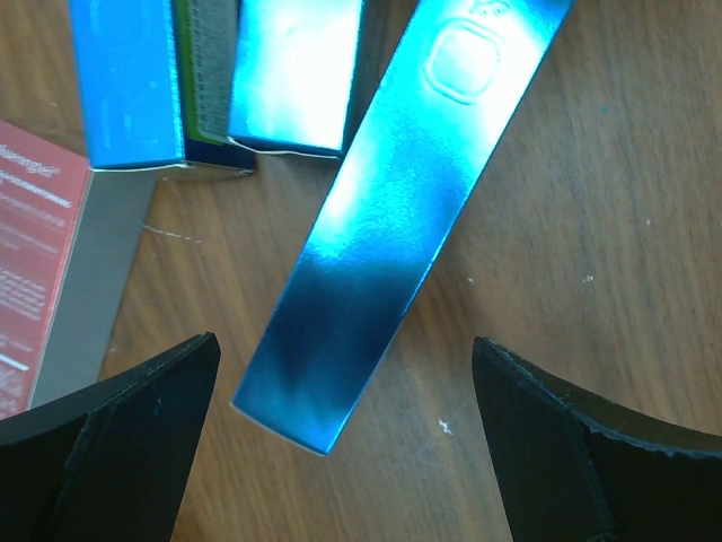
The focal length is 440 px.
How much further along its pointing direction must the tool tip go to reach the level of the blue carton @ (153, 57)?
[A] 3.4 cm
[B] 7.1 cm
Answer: B
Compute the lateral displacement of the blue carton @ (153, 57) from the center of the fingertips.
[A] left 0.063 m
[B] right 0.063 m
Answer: A
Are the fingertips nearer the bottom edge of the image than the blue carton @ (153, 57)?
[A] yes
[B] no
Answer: A
